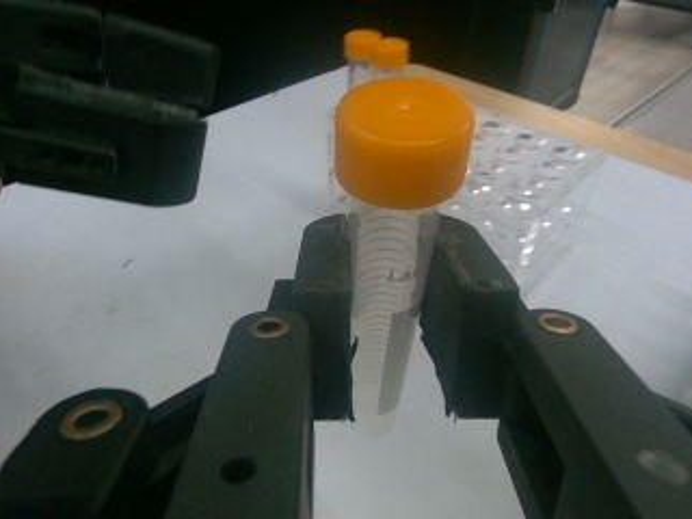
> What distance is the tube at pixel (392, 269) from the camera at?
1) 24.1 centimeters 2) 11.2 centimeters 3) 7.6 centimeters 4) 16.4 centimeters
3
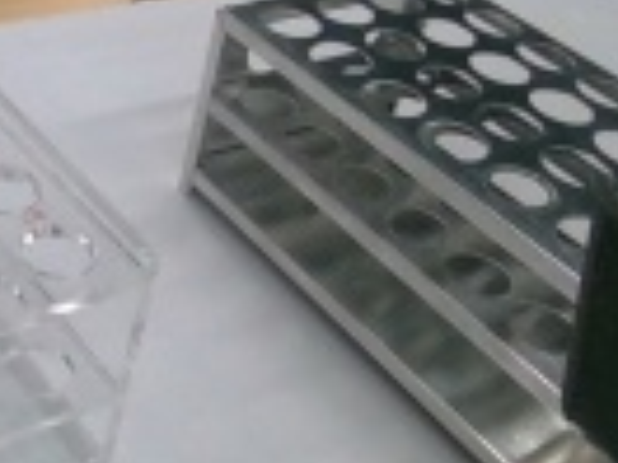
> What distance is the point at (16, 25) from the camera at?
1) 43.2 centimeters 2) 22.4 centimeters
1
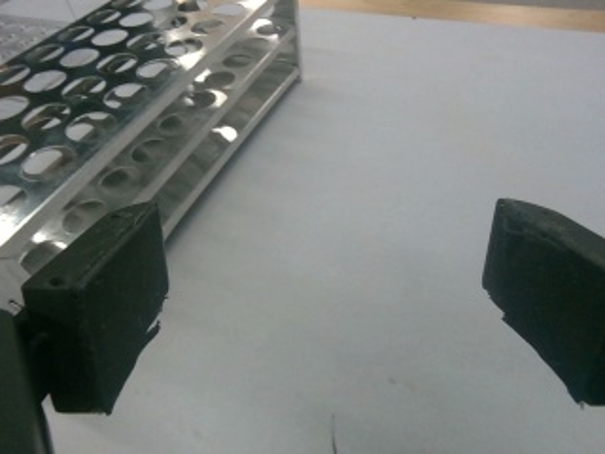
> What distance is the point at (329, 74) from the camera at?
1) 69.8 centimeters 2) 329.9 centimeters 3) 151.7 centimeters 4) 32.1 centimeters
4
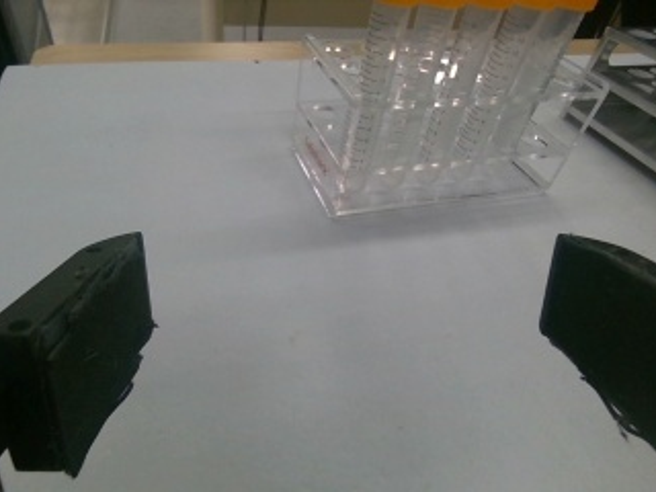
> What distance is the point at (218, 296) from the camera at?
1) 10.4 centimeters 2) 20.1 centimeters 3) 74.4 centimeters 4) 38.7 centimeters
2
